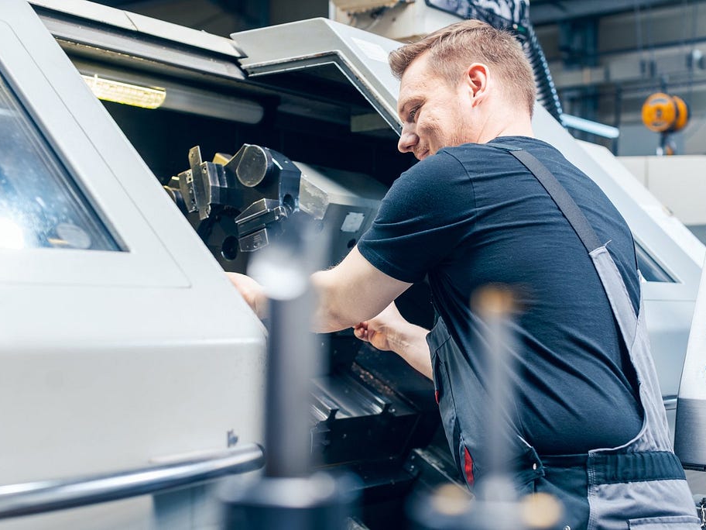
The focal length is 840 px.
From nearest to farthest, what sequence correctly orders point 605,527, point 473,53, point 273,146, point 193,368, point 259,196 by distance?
point 193,368, point 605,527, point 473,53, point 259,196, point 273,146

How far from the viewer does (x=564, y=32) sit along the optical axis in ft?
34.8

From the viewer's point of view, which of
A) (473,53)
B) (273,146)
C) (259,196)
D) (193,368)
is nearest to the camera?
(193,368)

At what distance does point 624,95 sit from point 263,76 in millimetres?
10212

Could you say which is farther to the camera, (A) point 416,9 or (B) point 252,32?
(A) point 416,9

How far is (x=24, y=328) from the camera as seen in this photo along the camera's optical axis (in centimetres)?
78

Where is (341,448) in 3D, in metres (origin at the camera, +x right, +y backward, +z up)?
(-0.03, -1.94, -0.42)

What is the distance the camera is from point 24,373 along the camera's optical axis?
77 centimetres

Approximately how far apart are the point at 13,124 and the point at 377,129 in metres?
1.19

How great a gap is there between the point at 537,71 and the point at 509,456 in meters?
2.16

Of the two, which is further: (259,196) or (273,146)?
(273,146)

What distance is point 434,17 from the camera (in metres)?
2.19

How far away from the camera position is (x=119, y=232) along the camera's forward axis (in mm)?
958

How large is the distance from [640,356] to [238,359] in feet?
2.04

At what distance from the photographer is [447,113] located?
54.7 inches

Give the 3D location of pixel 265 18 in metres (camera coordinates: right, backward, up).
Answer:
(-0.92, -8.90, 2.61)

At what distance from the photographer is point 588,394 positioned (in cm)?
114

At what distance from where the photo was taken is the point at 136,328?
2.80ft

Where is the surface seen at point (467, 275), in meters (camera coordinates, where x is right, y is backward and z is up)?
(0.17, -1.22, -0.02)

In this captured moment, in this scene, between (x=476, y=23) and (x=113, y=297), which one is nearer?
(x=113, y=297)

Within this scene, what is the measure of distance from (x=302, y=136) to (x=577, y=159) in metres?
0.73

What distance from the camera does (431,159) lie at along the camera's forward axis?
3.98 feet

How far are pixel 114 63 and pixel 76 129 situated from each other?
0.72m
